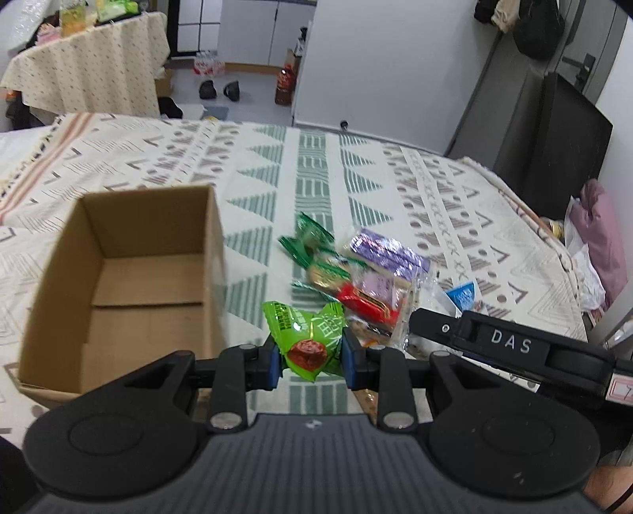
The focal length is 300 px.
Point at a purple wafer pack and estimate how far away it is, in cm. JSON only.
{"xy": [390, 249], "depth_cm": 36.2}
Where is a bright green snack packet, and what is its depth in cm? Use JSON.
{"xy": [307, 340], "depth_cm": 13.4}
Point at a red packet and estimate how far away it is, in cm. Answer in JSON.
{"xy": [366, 303], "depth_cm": 29.3}
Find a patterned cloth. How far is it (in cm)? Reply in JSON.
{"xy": [356, 170], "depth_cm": 51.8}
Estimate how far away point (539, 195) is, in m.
0.585
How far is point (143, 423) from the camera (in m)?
0.052
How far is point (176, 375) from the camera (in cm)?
7.8
